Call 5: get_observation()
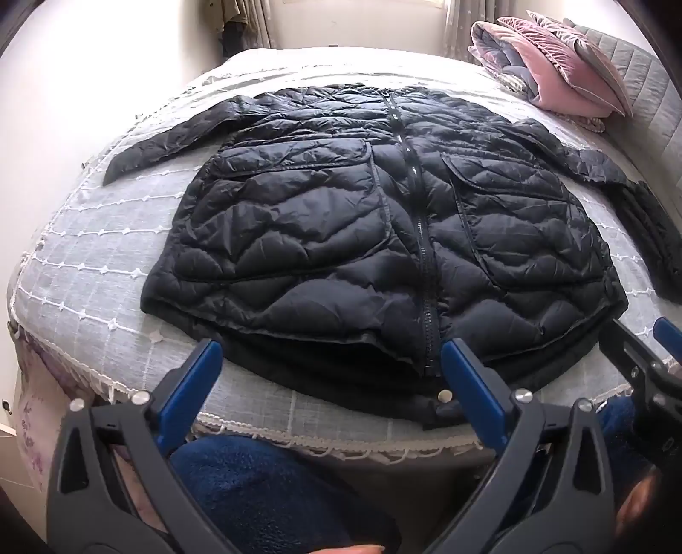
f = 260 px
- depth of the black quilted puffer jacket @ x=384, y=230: 21 cm.
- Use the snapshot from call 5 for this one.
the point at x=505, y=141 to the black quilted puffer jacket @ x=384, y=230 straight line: 29 cm.
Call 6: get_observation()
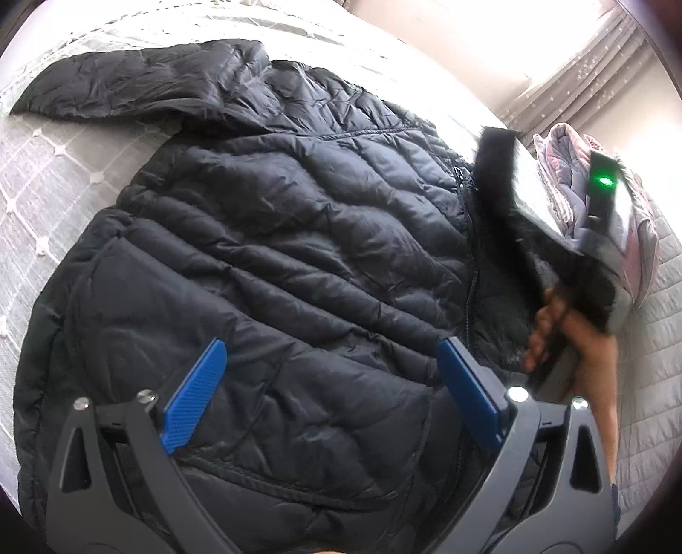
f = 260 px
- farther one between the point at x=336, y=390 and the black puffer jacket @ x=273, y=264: The black puffer jacket @ x=273, y=264.
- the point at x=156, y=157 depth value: 15 cm.
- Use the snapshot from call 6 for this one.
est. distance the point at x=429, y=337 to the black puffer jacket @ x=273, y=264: 12 cm.
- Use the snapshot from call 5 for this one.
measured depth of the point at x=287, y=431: 17 cm.
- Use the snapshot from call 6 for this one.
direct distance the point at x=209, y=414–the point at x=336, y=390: 6 cm.
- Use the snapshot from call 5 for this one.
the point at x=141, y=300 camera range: 22 cm.
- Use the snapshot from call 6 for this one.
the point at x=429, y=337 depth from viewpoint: 17 cm.
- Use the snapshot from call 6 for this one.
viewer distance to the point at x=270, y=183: 17 cm.
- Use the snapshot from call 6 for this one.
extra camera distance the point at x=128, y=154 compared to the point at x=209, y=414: 6 cm.
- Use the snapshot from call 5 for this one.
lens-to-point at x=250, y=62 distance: 102 cm.
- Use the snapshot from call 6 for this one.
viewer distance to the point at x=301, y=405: 11 cm.
